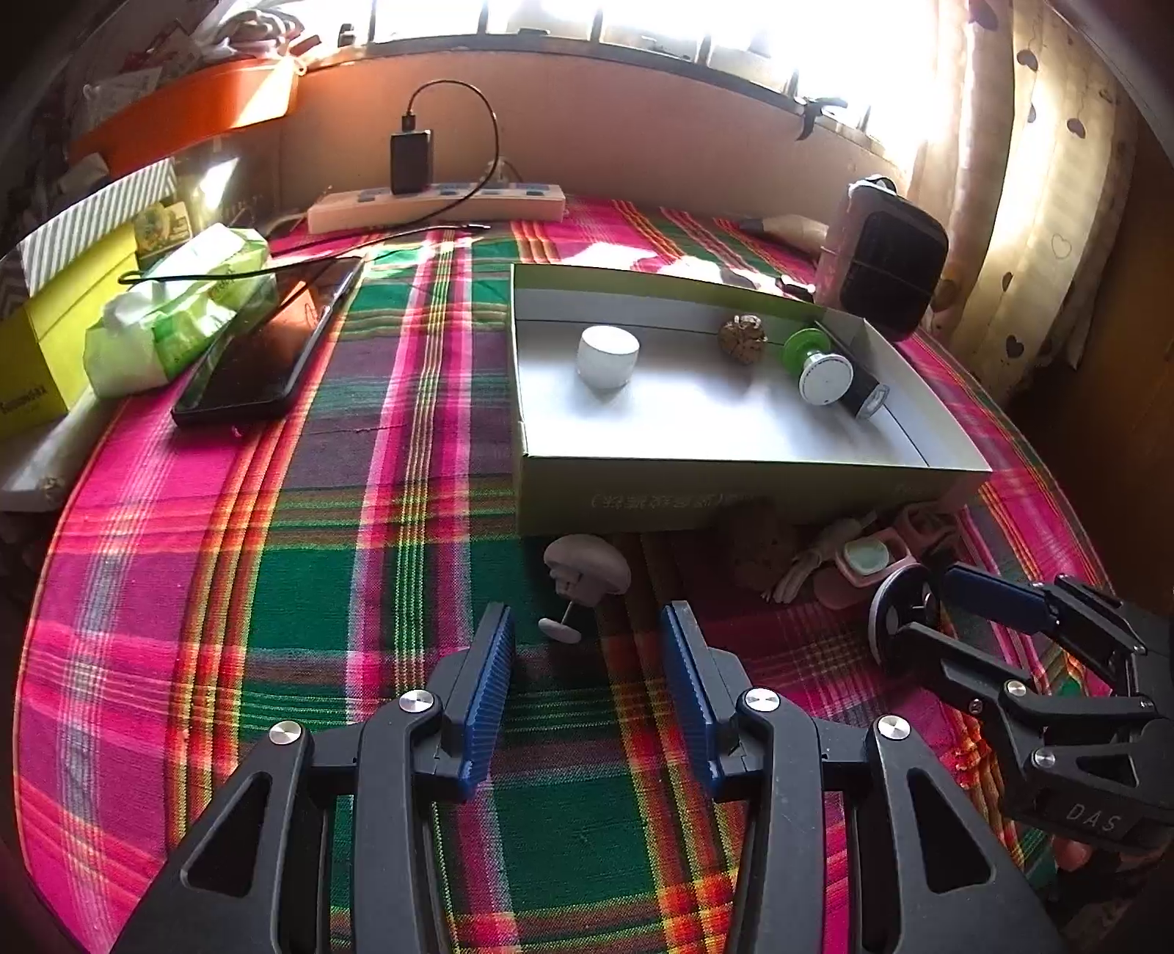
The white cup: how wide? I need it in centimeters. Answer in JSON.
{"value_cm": 2.7}
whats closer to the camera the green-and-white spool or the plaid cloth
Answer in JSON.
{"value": "plaid cloth"}
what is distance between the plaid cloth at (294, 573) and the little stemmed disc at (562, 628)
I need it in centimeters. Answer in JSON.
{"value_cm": 8.9}
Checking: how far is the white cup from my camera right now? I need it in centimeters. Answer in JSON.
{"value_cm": 18.9}
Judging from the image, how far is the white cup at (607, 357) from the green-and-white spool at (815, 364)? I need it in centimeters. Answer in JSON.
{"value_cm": 11.0}
